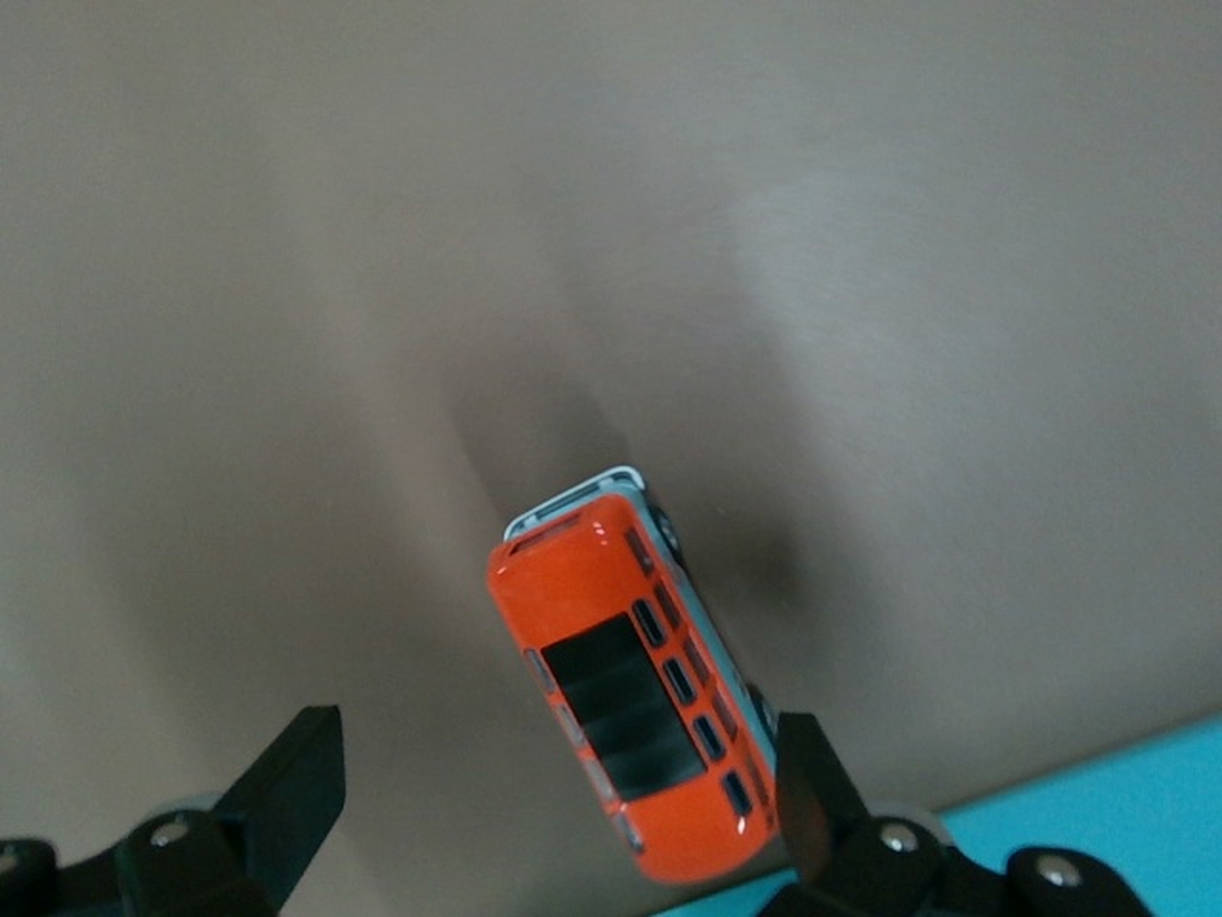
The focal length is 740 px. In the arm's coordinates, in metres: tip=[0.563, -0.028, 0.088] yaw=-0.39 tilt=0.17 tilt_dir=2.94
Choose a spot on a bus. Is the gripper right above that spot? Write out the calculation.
Bus: at (640, 698)
Spot straight below the gripper: (588, 681)
Offset right in the image ≈ 0.013 m
Offset up in the image ≈ -0.003 m
Image right, in the arm's axes = (cos(yaw), sin(yaw)) = (cos(-0.39), sin(-0.39)) = (0.925, -0.380)
Image up, in the arm's axes = (-sin(yaw), cos(yaw)) = (0.380, 0.925)
Move = offset right × image right + offset up × image up = 0.013 × (0.925, -0.380) + (-0.003) × (0.380, 0.925) = (0.011, -0.008) m
Goal = tip + move = (0.563, -0.028) + (0.011, -0.008) = (0.574, -0.036) m
Length of the move = √(0.011² + (-0.008)²) = 0.014 m
Lined up (within 0.02 m)? 0.014 < 0.02, so yes
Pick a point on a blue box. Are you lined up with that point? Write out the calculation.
Blue box: at (1146, 805)
Spot straight below the gripper: (588, 681)
Offset right in the image ≈ 0.167 m
Offset up in the image ≈ -0.061 m
Image right, in the arm's axes = (cos(yaw), sin(yaw)) = (cos(-0.39), sin(-0.39)) = (0.925, -0.380)
Image up, in the arm's axes = (-sin(yaw), cos(yaw)) = (0.380, 0.925)
Move = offset right × image right + offset up × image up = 0.167 × (0.925, -0.380) + (-0.061) × (0.380, 0.925) = (0.131, -0.120) m
Goal = tip + move = (0.563, -0.028) + (0.131, -0.120) = (0.694, -0.148) m
Length of the move = √(0.131² + (-0.120)²) = 0.178 m
Lined up (within 0.02 m)? 0.178 ≥ 0.02, so no
